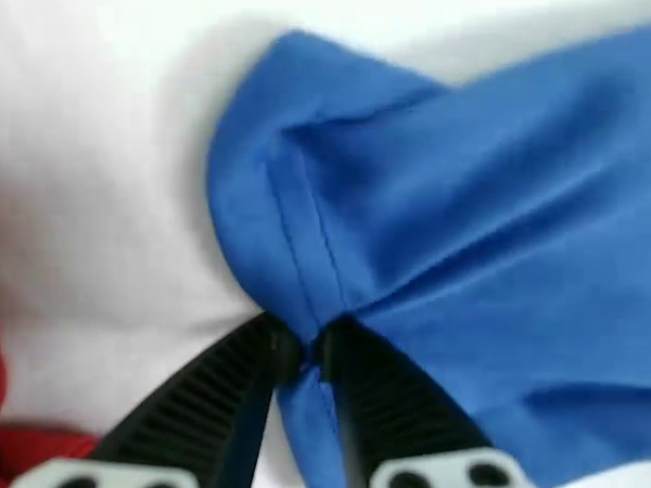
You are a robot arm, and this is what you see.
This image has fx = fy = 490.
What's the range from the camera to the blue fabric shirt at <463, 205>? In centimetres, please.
About 11.2 cm
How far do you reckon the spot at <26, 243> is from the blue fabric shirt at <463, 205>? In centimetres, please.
About 9.3 cm
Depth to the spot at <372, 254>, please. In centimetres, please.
About 11.6 cm
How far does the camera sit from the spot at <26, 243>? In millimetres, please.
About 98 mm
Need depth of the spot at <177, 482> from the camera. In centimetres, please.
About 7.2 cm
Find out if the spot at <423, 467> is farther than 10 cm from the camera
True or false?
False
